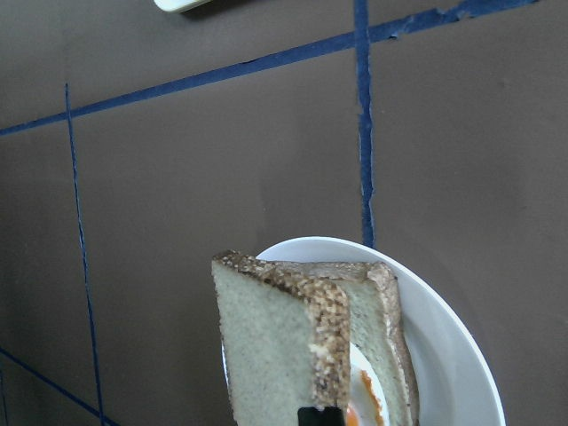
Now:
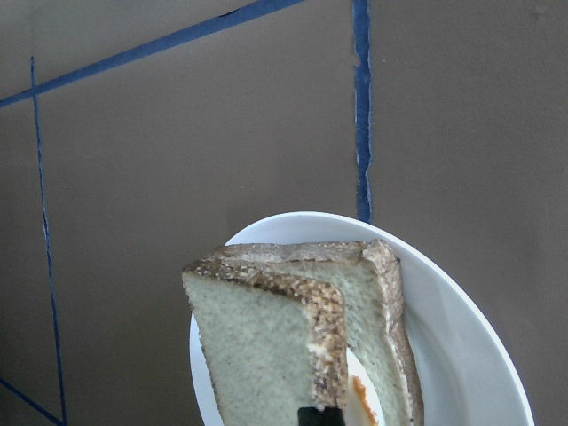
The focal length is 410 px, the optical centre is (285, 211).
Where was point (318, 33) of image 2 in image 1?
[328, 84]
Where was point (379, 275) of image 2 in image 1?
[380, 291]
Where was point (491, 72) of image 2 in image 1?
[469, 126]
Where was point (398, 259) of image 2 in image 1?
[395, 277]
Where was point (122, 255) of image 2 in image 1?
[155, 264]
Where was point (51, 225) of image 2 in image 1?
[87, 236]
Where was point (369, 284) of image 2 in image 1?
[373, 298]
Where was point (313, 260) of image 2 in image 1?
[328, 278]
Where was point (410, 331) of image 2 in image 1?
[407, 334]
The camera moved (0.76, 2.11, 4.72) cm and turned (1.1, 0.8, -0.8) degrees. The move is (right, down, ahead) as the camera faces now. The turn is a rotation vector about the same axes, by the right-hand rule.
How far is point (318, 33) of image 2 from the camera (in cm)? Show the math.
Same point in image 1: (328, 84)
Lens distortion: small
Without the rotation = (328, 84) rotated by (-1.1, -0.8, 0.8) degrees = (324, 93)
Parallax in y = 93 − 33 = 60 px
Pixels from centre = 93 − 211 = -118 px
Depth = (focal length × move down − pixels from centre × move ahead) ÷ parallax = (410 × 2.11 − (-118) × 4.72) ÷ 60 = (865.1 − (-556.96)) ÷ 60 = 1422.06 ÷ 60 = 23.7 cm
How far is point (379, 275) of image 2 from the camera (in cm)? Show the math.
Same point in image 1: (380, 291)
Lens distortion: small
Without the rotation = (380, 291) rotated by (-1.1, -0.8, 0.8) degrees = (373, 300)
Parallax in y = 300 − 275 = 25 px
Pixels from centre = 300 − 211 = 89 px
Depth = (focal length × move down − pixels from centre × move ahead) ÷ parallax = (410 × 2.11 − 89 × 4.72) ÷ 25 = (865.1 − 420.08) ÷ 25 = 445.02 ÷ 25 = 17.8 cm
